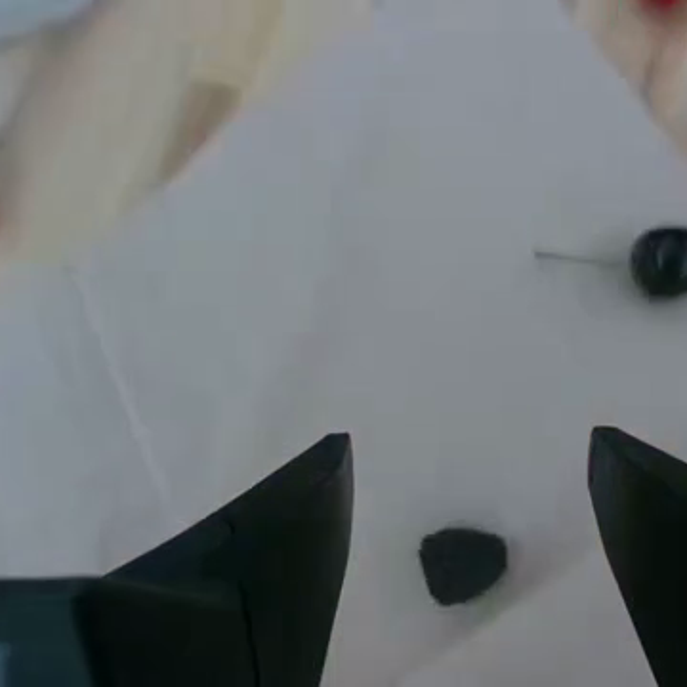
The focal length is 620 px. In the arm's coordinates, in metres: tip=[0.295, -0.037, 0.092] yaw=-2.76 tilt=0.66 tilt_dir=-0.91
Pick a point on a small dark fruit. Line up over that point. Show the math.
Small dark fruit: at (462, 563)
Spot straight below the gripper: (508, 490)
Error right in the picture ≈ -0.015 m
Error up in the picture ≈ -0.023 m
Picture right, in the arm's axes = (cos(yaw), sin(yaw)) = (cos(-2.76), sin(-2.76)) = (-0.928, -0.372)
Picture up, in the arm's axes = (-sin(yaw), cos(yaw)) = (0.372, -0.928)
Move = error right · picture right + error up · picture up = -0.015 · (-0.928, -0.372) + (-0.023) · (0.372, -0.928) = (0.005, 0.027) m
New position = tip + move = (0.295, -0.037) + (0.005, 0.027) = (0.300, -0.010) m
Distance to move = √(0.005² + 0.027²) = 0.027 m
Lined up already (within 0.02 m)? 0.027 ≥ 0.02, so no
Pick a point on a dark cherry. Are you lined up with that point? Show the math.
Dark cherry: at (670, 260)
Spot straight below the gripper: (508, 490)
Error right in the picture ≈ 0.055 m
Error up in the picture ≈ 0.068 m
Picture right, in the arm's axes = (cos(yaw), sin(yaw)) = (cos(-2.76), sin(-2.76)) = (-0.928, -0.372)
Picture up, in the arm's axes = (-sin(yaw), cos(yaw)) = (0.372, -0.928)
Move = error right · picture right + error up · picture up = 0.055 · (-0.928, -0.372) + 0.068 · (0.372, -0.928) = (-0.026, -0.084) m
New position = tip + move = (0.295, -0.037) + (-0.026, -0.084) = (0.269, -0.121) m
Distance to move = √((-0.026)² + (-0.084)²) = 0.088 m
Lined up (within 0.02 m)? 0.088 ≥ 0.02, so no
